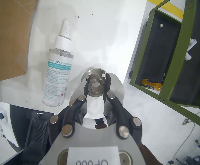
Operator: Let me know whether the spot at pixel (160, 136) is farther from the camera than 75 centimetres. Write 1 for yes and 0 for no.
Robot: 1
Operator: Which lies at a shorter distance from the camera: the spot at pixel (176, 110) or the spot at pixel (116, 12)?
Robot: the spot at pixel (116, 12)
Operator: Which of the spot at pixel (30, 114) or the spot at pixel (34, 22) is the shorter distance from the camera?
Robot: the spot at pixel (34, 22)
Operator: Looking at this photo, what's the depth of the spot at pixel (147, 52) (centimetres)? A rough figure will do. Say it as you would aloud.
Robot: sixty-five centimetres
Operator: Work out how far the spot at pixel (58, 16) is from the camera's viewpoint. Use centimetres. A rough figure will do. Say it as you would aloud.
Robot: thirteen centimetres
Operator: what is distance between the spot at pixel (30, 114) and the spot at pixel (58, 16)
Use centimetres. A rough figure will do. Say it as you would aloud.
Robot: seventy-two centimetres
